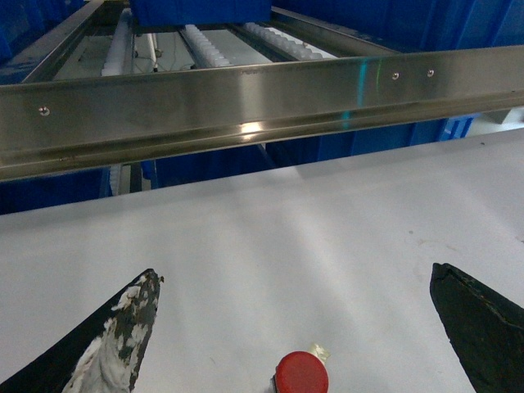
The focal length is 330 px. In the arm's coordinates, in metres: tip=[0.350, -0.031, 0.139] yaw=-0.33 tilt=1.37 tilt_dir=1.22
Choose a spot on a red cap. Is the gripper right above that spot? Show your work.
Red cap: pixel (300, 372)
Where the gripper would land: below the image
Error right in the image ≈ 0.023 m
Error up in the image ≈ 0.030 m
Image right, in the arm's axes = (cos(yaw), sin(yaw)) = (cos(-0.33), sin(-0.33)) = (0.946, -0.324)
Image up, in the arm's axes = (-sin(yaw), cos(yaw)) = (0.324, 0.946)
Move = error right × image right + error up × image up = 0.023 × (0.946, -0.324) + 0.030 × (0.324, 0.946) = (0.031, 0.021) m
New position = tip + move = (0.350, -0.031) + (0.031, 0.021) = (0.381, -0.010) m
Distance to move = √(0.031² + 0.021²) = 0.037 m
Lined up (within 0.02 m)? 0.037 ≥ 0.02, so no
